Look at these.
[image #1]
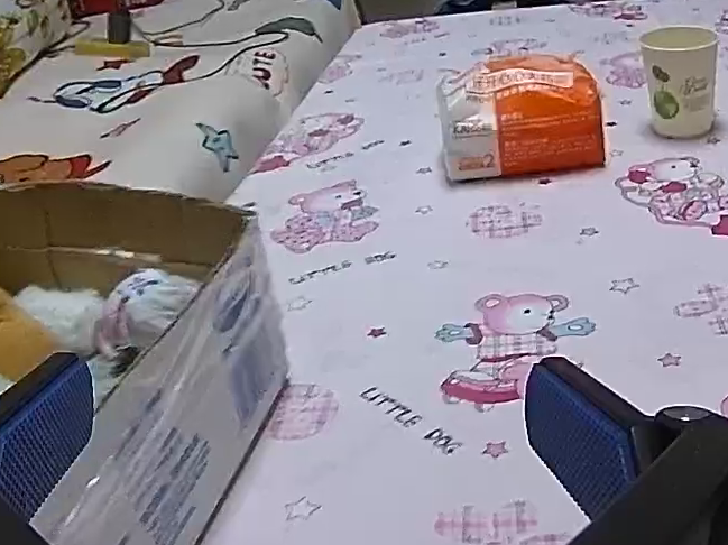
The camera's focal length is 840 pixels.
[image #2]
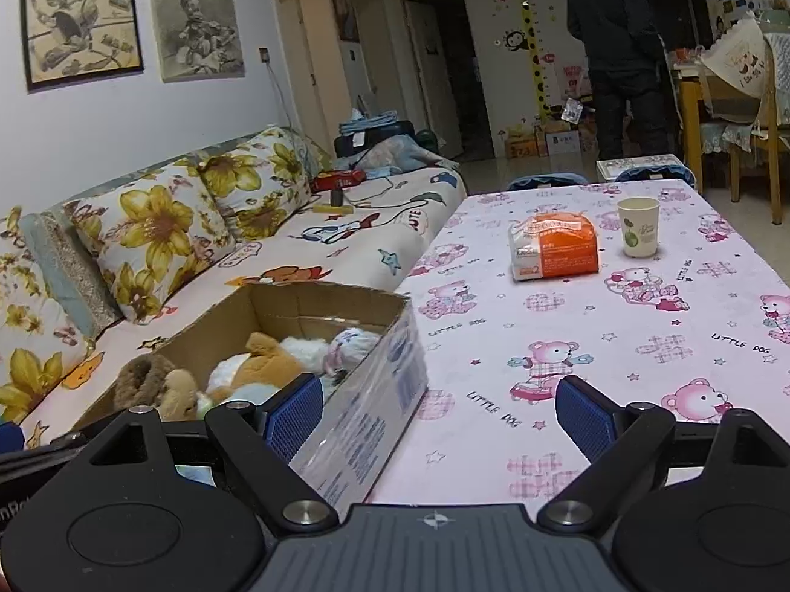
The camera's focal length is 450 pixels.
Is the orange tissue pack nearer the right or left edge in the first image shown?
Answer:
right
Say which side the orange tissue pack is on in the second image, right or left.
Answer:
right
